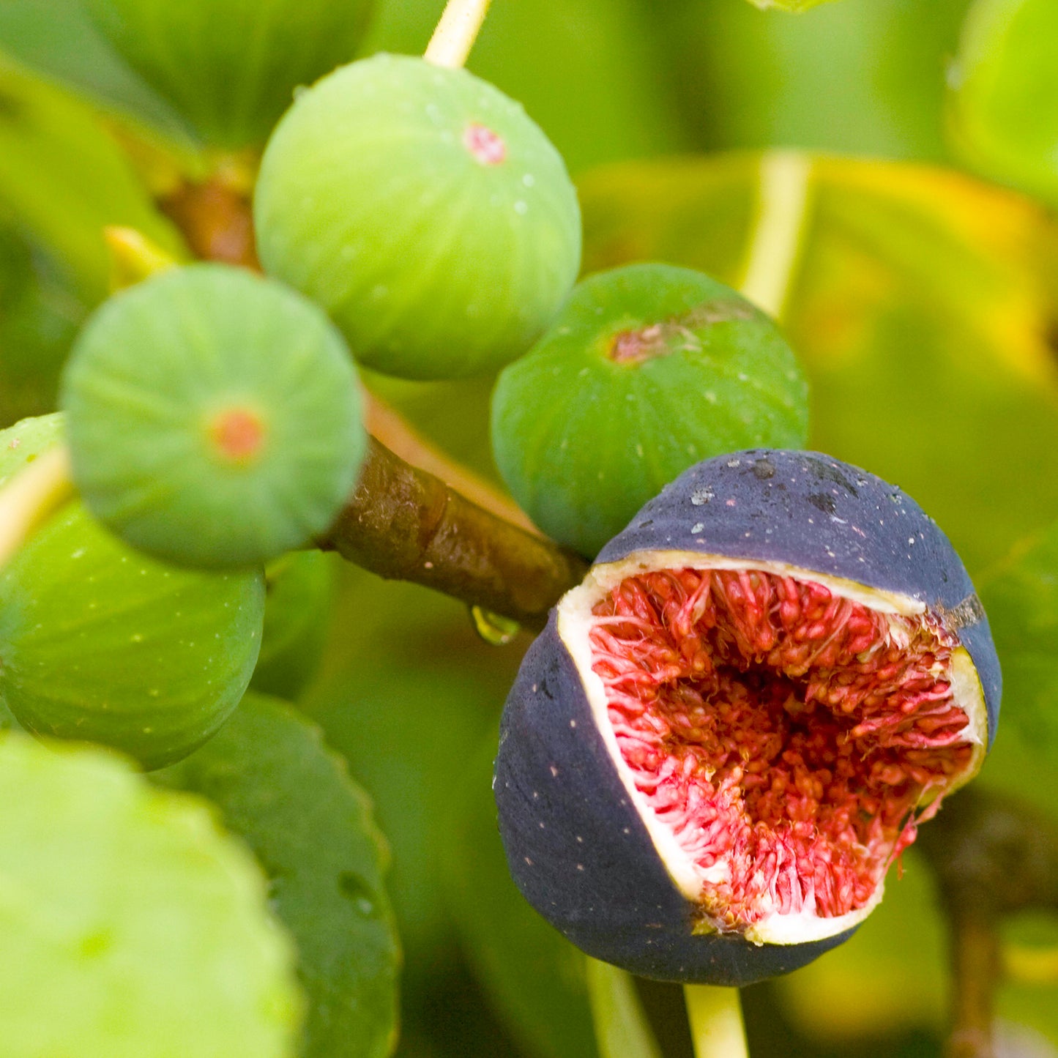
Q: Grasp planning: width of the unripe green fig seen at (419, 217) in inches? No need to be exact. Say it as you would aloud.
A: one inch
